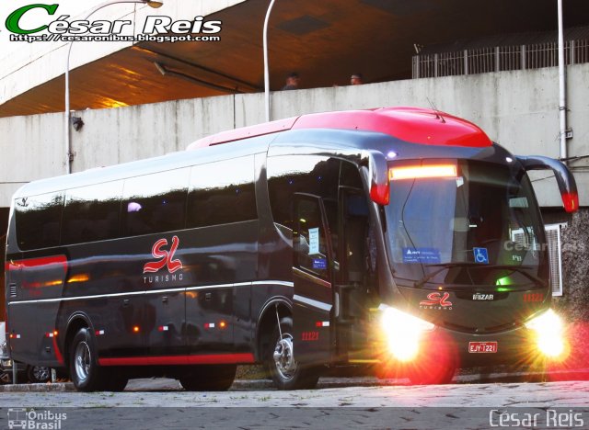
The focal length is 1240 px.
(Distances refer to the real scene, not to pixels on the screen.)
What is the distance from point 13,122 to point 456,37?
1186 cm

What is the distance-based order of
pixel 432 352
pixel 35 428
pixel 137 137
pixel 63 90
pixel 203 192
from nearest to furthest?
pixel 35 428 < pixel 432 352 < pixel 203 192 < pixel 137 137 < pixel 63 90

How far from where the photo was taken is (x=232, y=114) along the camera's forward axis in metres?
28.3

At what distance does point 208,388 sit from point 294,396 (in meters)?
8.35

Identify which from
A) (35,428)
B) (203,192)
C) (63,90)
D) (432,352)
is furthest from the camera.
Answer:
(63,90)

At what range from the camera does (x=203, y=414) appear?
9906 mm

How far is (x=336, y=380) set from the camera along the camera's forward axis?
20656 mm

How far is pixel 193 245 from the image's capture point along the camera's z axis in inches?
696

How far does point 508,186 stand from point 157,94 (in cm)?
2717

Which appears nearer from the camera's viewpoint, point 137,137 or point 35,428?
point 35,428

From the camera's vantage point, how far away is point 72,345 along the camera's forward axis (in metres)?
20.8

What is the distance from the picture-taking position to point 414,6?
102 feet

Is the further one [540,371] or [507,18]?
[507,18]

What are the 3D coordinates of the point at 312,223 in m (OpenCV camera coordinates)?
(0.22, 0.11, 15.27)

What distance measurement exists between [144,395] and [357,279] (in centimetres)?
283

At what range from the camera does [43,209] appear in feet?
71.0

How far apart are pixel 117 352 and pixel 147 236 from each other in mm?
2052

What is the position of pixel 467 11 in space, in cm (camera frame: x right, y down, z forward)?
(432, -510, 3111)

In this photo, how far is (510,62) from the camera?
89.1ft

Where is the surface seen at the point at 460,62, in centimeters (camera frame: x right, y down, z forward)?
(376, -347, 2816)

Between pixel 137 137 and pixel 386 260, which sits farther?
pixel 137 137

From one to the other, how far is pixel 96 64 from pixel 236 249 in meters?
21.6

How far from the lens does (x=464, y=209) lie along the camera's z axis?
14.7m
